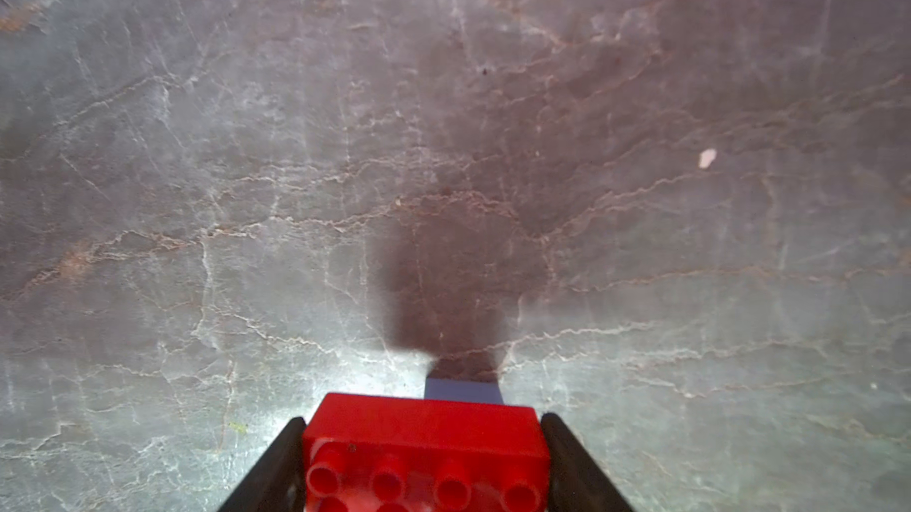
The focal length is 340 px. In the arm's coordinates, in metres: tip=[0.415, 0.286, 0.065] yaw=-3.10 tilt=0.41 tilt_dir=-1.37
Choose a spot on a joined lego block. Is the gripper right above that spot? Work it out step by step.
Joined lego block: at (426, 476)
Going straight down, the gripper lands at: (427, 438)
Error right in the picture ~ 0.000 m
Error up in the picture ~ -0.001 m
Picture right, in the arm's axes = (cos(yaw), sin(yaw)) = (cos(-3.10), sin(-3.10)) = (-0.999, -0.042)
Picture up, in the arm's axes = (-sin(yaw), cos(yaw)) = (0.042, -0.999)
Move = error right * picture right + error up * picture up = 0.000 * (-0.999, -0.042) + (-0.001) * (0.042, -0.999) = (0.000, 0.001) m
New position = tip + move = (0.415, 0.286) + (0.000, 0.001) = (0.415, 0.287) m
Distance to move = sqrt(0.000**2 + 0.001**2) = 0.001 m
Lined up (within 0.02 m)? 0.001 < 0.02, so yes
